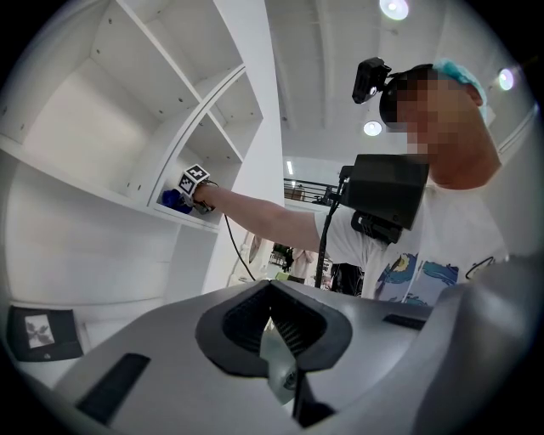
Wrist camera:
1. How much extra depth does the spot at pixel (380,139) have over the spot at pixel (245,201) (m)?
2.99 m
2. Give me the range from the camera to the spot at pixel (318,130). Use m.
4.16 m
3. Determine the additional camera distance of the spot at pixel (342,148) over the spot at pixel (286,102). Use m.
0.73 m
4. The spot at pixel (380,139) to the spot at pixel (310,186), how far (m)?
3.27 m
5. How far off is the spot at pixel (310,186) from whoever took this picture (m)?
5.01 m
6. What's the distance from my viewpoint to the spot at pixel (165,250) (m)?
0.50 m
